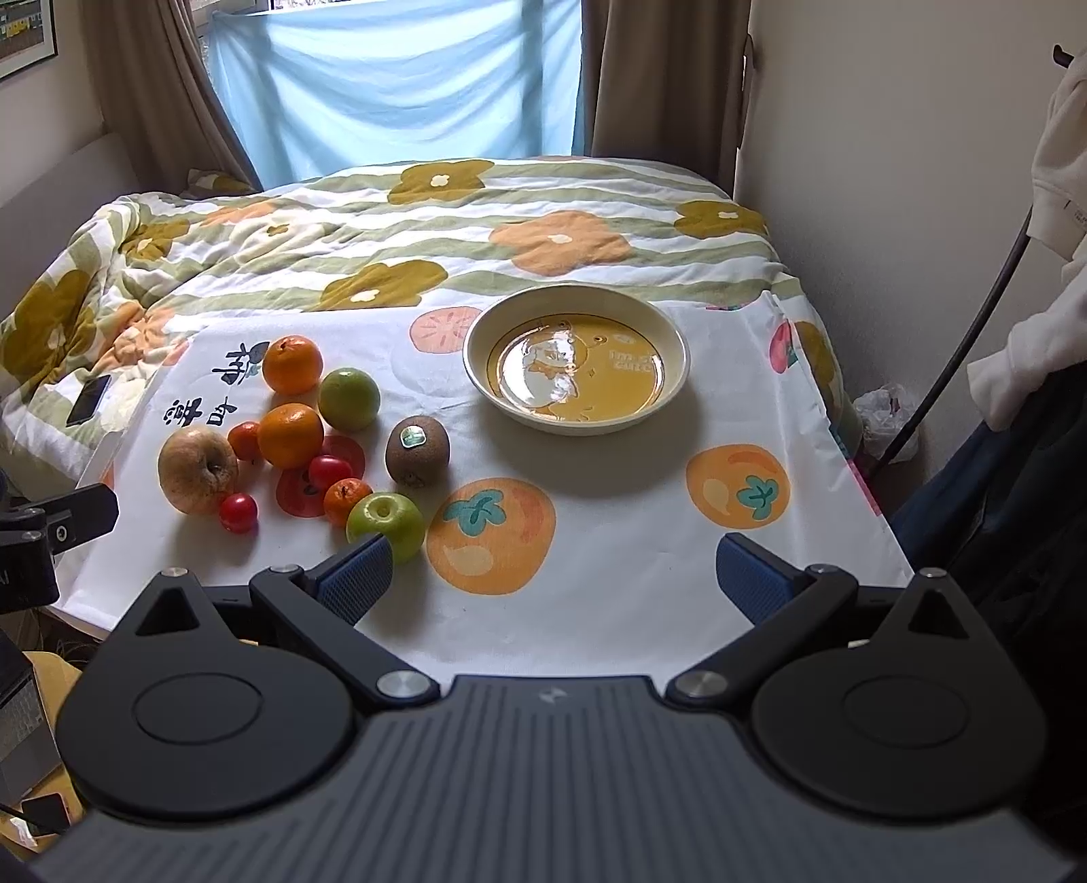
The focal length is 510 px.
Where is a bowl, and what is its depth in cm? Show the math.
Location: (571, 360)
Opposite edges: (463, 359), (689, 359)
Apparent size = 689 - 463 = 226 px
True size ≈ 19.7 cm
Distance from the camera = focal length · true size / apparent size = 510 · 19.7 / 226 = 44.5 cm
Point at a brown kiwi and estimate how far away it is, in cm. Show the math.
Location: (416, 452)
Opposite edges: (386, 451), (449, 451)
Apparent size = 449 - 386 = 63 px
True size ≈ 4.8 cm
Distance from the camera = focal length · true size / apparent size = 510 · 4.8 / 63 = 38.9 cm
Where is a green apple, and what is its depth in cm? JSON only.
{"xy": [394, 516], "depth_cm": 31.0}
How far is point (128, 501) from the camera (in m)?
0.351
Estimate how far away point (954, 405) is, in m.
0.661
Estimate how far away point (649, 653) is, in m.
0.293
